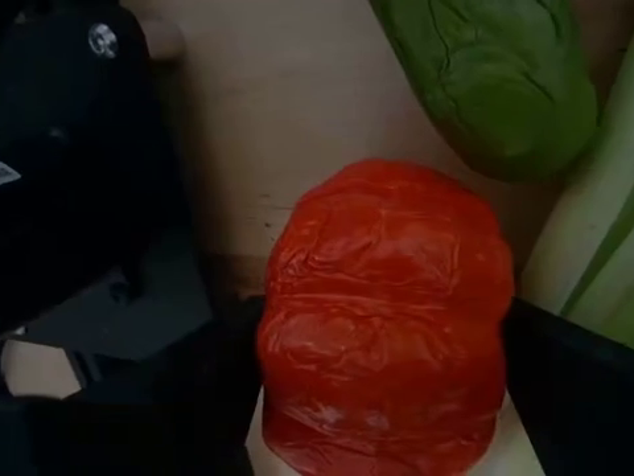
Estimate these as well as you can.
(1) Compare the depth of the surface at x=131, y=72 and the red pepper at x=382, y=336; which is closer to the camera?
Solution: The red pepper at x=382, y=336
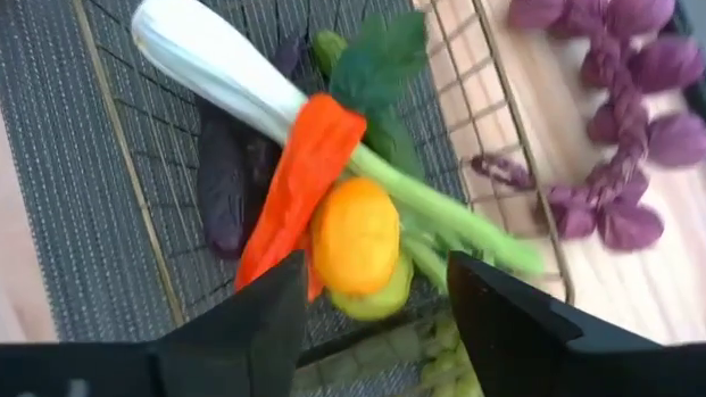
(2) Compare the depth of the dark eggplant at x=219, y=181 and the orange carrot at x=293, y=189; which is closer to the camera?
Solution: The orange carrot
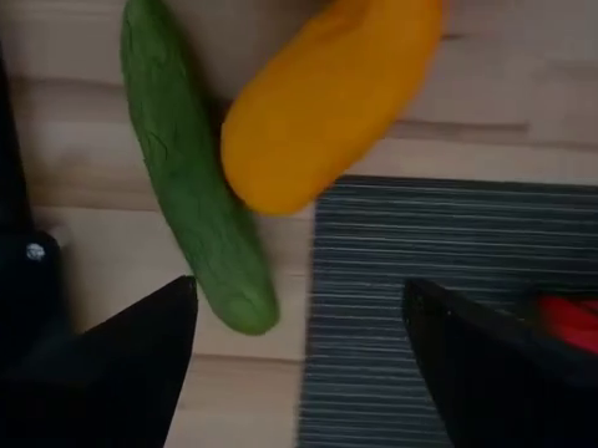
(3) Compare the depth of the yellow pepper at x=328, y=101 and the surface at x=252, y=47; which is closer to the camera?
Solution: The yellow pepper at x=328, y=101
